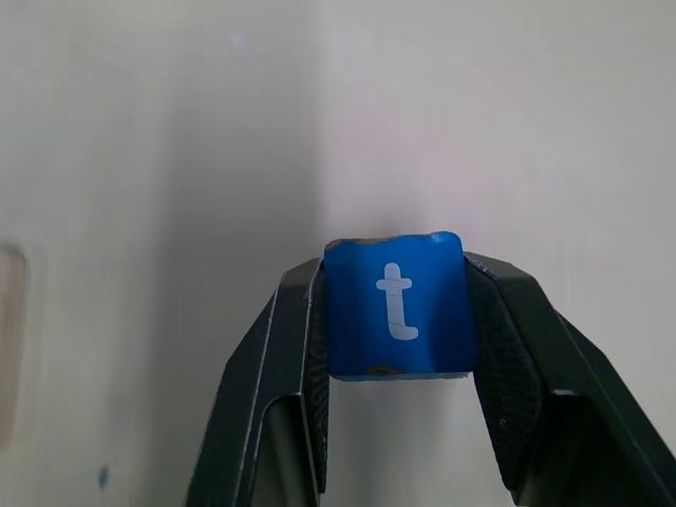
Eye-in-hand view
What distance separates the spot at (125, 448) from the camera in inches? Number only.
4.3
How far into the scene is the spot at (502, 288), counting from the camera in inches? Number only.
2.9
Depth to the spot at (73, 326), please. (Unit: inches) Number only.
4.8
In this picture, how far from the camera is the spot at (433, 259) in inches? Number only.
3.7
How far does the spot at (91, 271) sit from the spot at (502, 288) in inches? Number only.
4.6
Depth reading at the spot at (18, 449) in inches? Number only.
4.4
